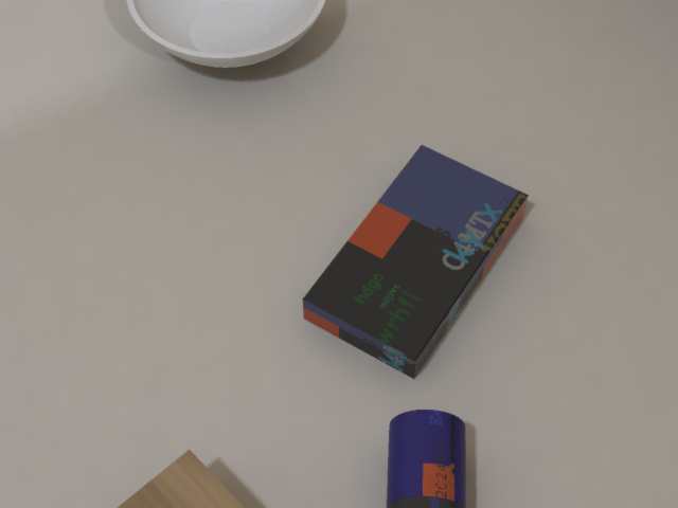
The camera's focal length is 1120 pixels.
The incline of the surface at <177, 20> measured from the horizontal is 41°.
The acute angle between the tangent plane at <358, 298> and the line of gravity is 90°.
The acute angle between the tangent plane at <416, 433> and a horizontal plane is 19°.
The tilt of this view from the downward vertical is 35°.
